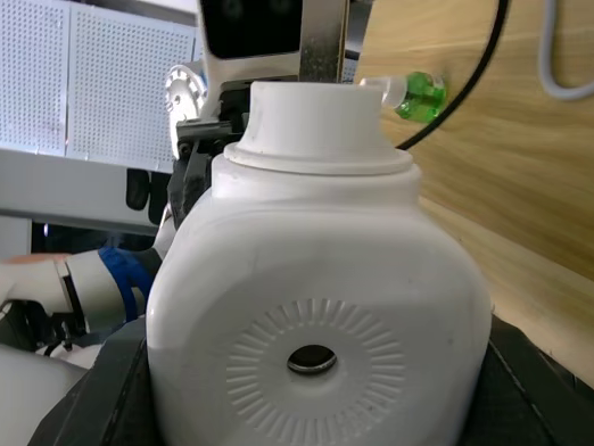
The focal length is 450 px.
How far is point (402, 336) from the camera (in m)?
0.071
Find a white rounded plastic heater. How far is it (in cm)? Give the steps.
Pixel: (320, 318)
Opposite edges: (154, 285), (488, 296)
Size in pixels = sqrt((488 - 154)**2 + (296 - 285)**2) = 334 px
Real size ~ 5.3 cm
Depth = focal length * real size / size in pixels = 450 * 5.3 / 334 = 7.1 cm
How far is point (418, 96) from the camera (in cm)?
41.4
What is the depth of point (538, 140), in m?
0.293
